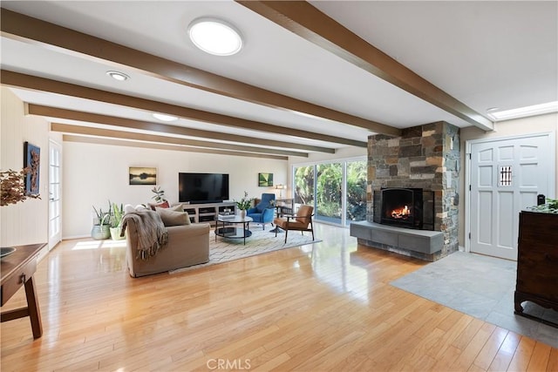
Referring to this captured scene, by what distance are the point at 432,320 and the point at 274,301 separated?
1621 mm

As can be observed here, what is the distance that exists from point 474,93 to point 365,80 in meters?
1.56

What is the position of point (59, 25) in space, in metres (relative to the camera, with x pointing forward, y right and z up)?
(1.67, -1.56, 1.14)

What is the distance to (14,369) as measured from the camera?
5.50 feet

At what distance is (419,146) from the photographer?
4.38 metres

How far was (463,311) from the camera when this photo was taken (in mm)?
2484

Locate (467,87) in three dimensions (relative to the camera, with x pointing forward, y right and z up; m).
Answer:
(2.75, 2.21, 1.15)

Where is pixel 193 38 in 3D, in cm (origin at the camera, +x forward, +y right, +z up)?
(175, -64, 109)

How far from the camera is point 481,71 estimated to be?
2.37 m

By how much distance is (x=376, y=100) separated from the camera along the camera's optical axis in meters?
3.14

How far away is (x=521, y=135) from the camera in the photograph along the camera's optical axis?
389cm

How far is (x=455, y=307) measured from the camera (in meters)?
2.57

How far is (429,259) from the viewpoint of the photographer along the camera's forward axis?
4031 millimetres

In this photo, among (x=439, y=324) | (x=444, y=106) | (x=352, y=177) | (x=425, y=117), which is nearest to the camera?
(x=439, y=324)

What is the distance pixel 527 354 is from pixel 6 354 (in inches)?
162

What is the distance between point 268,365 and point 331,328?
0.71 metres

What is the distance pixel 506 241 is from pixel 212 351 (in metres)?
4.98

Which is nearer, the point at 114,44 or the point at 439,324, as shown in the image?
the point at 114,44

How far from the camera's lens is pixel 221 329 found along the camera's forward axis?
218cm

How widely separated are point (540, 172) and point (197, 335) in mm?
5337

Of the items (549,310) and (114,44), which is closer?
(114,44)

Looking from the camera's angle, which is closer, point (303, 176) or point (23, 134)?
point (23, 134)

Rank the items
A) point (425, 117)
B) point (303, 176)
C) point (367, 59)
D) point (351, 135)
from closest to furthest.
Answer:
point (367, 59), point (425, 117), point (351, 135), point (303, 176)
